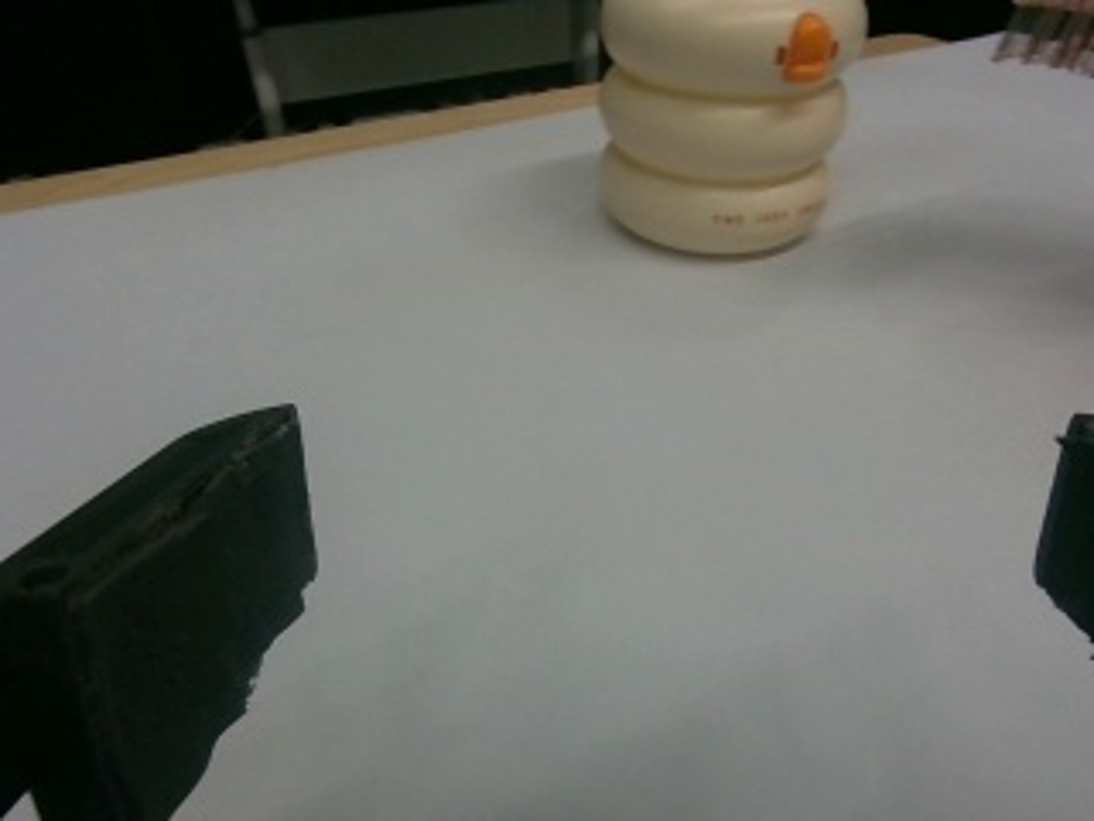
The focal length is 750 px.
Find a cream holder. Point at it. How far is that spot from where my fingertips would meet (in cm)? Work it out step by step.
Where the fingertips would meet: at (668, 460), depth ≈ 11.4 cm
Cream holder: at (726, 128), depth ≈ 27.4 cm
Forward = object depth − fingertip depth = 27.4 − 11.4 = 16.0 cm
Right of the fingertips ≈ 3.5 cm
Down from the fingertips ≈ -11.2 cm
Total distance = √(forward² + right² + down²) = √(16.0² + 3.5² + (-11.2)²) = 19.8 cm
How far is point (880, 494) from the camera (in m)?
0.21
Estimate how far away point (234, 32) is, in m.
1.46
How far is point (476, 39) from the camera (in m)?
1.67
